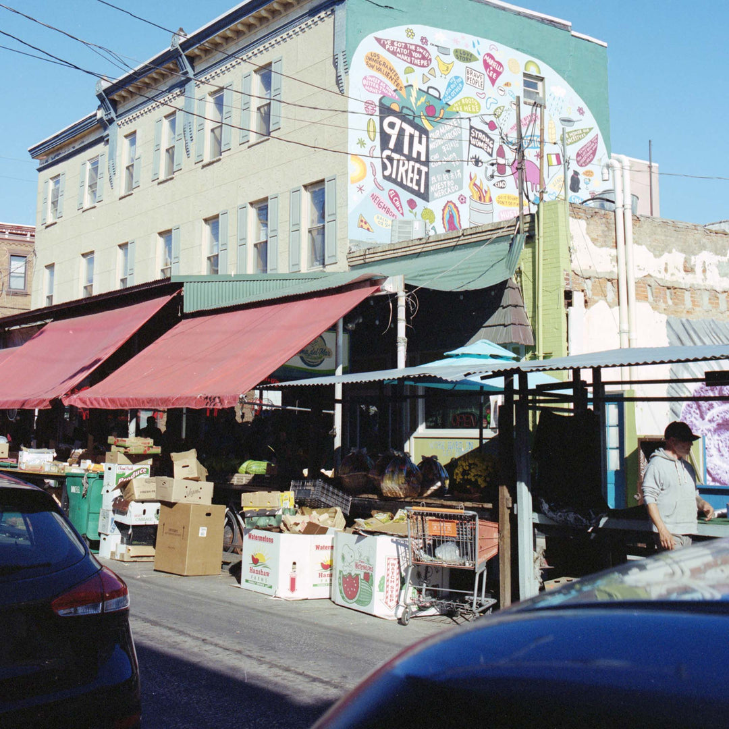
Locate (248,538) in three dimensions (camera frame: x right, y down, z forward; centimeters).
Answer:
(-145, 217, 1023)

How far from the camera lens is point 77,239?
93.4ft

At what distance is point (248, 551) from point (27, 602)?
6.43 m

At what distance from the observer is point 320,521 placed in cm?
1006

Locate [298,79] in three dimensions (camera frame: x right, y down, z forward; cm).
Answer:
(-163, -696, 2009)

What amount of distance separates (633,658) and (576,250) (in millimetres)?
13940

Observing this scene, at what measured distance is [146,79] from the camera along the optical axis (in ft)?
81.9

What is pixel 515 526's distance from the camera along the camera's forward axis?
28.0 ft

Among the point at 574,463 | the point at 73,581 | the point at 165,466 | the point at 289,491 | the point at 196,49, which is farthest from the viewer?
the point at 196,49

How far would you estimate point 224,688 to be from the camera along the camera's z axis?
5902 mm

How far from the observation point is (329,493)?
10930 millimetres

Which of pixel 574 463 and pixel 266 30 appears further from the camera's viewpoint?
pixel 266 30

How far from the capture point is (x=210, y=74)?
22.8 metres

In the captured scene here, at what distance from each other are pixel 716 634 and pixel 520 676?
0.34m

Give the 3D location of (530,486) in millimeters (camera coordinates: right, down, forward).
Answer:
(1730, 1267, 8547)

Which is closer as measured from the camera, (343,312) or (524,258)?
(343,312)

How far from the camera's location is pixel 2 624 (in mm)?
3768

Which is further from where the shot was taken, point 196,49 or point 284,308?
point 196,49

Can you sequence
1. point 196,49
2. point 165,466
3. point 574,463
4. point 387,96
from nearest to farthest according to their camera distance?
point 574,463 → point 165,466 → point 387,96 → point 196,49

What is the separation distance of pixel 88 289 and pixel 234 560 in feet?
59.4

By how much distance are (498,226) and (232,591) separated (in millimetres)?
8593

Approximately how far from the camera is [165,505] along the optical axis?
1166 cm

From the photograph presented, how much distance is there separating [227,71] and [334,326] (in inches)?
400
